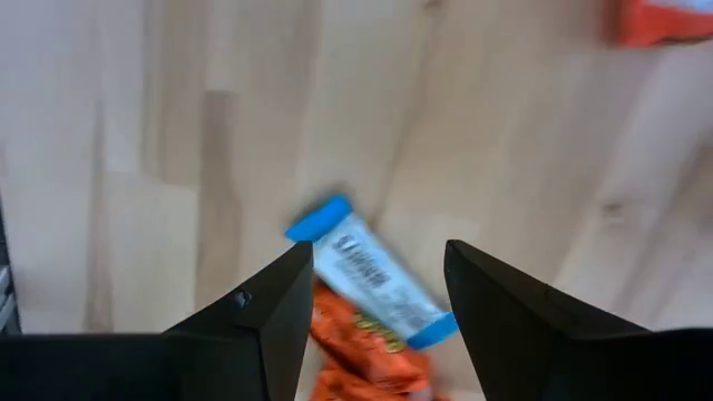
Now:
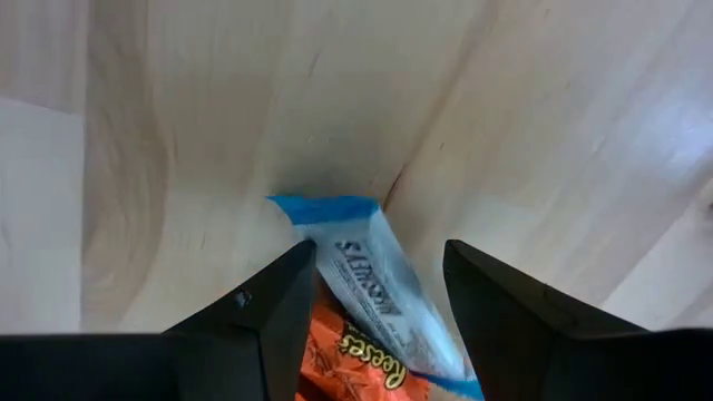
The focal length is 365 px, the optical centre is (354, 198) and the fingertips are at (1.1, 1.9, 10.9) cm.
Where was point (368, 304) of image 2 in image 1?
[364, 285]
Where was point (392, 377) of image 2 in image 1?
[393, 344]
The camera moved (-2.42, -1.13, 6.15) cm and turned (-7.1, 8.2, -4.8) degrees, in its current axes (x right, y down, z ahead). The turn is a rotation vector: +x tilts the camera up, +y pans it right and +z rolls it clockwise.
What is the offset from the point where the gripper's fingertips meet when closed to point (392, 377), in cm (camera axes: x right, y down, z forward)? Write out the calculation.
Same point in image 1: (393, 344)
Lens distortion: small
Corrected for the turn = (393, 344) rotated by (7.1, -8.2, 4.8) degrees = (330, 294)
Disparity in y = 294 - 377 = -83 px
Pixels from centre = 294 - 198 = 96 px
Depth = (focal length × move down - pixels from centre × move ahead) / disparity = (365 × (-1.13) - 96 × 6.15) / (-83) = (-412.45 - 590.4) / (-83) = -1002.85 / (-83) = 12.1 cm
Right of the camera = (x - centre x) × depth / focal length = (392 - 354) × 12.1 / 365 = 1.3 cm
Down from the camera = (y - centre y) × depth / focal length = (377 - 198) × 12.1 / 365 = 5.9 cm
From the fingertips = (right, down, depth) - fingertips = (1.3, 5.9, 12.1) - (1.1, 1.9, 10.9) = (0.2, 4.0, 1.2) cm
Would the fingertips close on that exact spot? no
